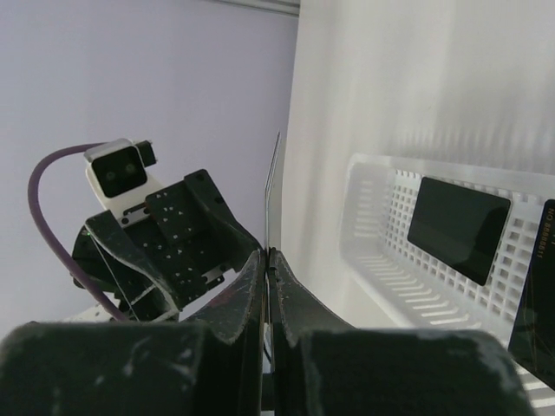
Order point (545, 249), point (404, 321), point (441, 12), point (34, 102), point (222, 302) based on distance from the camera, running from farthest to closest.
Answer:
point (34, 102), point (441, 12), point (404, 321), point (545, 249), point (222, 302)

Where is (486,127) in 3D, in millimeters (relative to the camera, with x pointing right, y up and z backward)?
(133, 53, -213)

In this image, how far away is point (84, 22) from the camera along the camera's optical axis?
2.382ft

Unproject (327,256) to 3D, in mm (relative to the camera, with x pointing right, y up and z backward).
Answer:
(70, -65, -477)

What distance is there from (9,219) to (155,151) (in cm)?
36.3

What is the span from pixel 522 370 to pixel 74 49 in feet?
2.98

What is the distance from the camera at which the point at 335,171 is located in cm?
47.1

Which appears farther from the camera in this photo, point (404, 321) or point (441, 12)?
point (441, 12)

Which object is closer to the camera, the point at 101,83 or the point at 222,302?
the point at 222,302

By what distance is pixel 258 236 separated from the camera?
0.89m

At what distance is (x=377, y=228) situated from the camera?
334 mm

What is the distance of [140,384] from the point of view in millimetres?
30

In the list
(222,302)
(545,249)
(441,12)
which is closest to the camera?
(222,302)

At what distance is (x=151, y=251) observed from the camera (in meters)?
0.30

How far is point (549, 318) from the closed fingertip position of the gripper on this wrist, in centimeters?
13.7

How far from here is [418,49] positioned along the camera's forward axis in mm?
293

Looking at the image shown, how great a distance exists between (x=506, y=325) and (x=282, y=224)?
59.7cm

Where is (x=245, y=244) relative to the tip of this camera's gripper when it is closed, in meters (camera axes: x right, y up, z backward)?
(-0.020, -0.005, -0.102)

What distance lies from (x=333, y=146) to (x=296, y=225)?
0.21 meters

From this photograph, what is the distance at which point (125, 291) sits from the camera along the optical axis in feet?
0.88

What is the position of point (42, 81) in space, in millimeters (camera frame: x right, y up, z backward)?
(-510, 283, -730)

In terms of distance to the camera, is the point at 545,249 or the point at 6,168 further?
the point at 6,168

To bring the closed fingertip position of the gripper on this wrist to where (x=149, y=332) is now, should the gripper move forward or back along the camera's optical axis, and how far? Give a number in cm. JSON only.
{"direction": "back", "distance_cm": 11.6}

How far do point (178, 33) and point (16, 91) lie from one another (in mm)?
368

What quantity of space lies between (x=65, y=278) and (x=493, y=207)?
90.6 cm

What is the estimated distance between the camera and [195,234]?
0.31 metres

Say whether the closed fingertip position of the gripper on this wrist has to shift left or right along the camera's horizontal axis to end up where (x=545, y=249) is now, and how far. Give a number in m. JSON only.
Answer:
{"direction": "right", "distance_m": 0.134}
